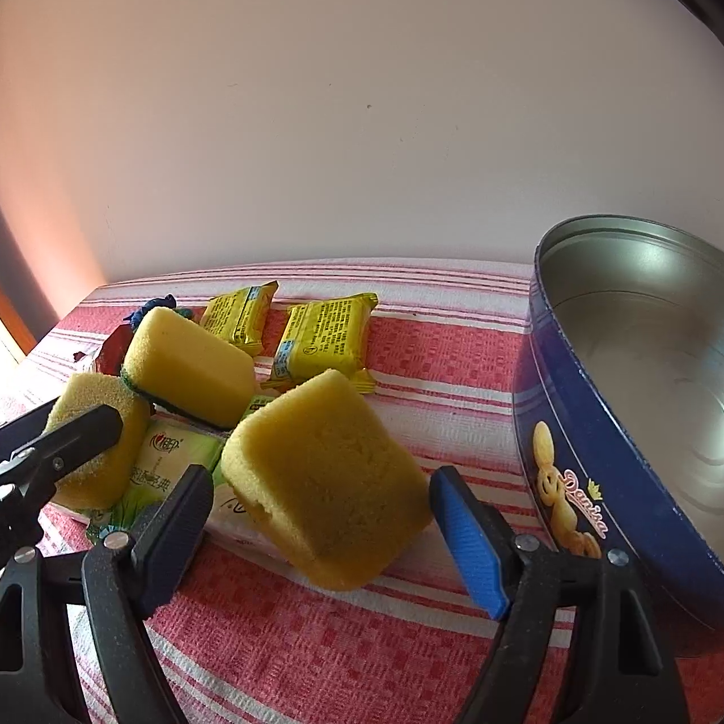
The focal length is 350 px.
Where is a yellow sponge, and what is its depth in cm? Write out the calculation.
Location: (314, 466)
Opposite edges: (265, 534), (388, 433)
Span in the image = √((388 - 265)² + (534 - 433)²) = 159 px
True span ≈ 4.9 cm
Distance = focal length × true span / span in the image = 350 × 4.9 / 159 = 10.8 cm
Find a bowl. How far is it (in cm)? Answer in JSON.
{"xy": [597, 405], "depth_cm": 7.2}
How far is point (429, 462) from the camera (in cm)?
14.8
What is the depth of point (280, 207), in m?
0.302
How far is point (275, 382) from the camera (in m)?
0.186
